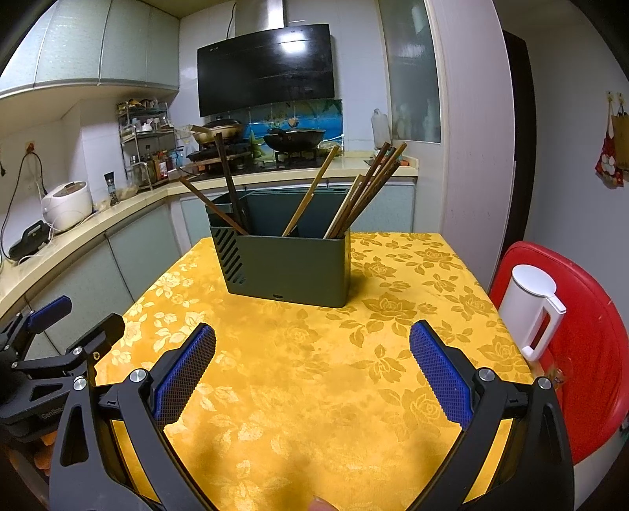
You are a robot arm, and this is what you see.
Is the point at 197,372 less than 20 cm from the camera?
Yes

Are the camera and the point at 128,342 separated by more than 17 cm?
Yes

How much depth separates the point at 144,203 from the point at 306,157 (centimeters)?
34.8

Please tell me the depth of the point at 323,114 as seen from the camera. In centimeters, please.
131.7

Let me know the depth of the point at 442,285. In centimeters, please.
38.0

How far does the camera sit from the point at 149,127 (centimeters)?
107.6

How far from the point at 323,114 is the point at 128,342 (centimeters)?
149.7

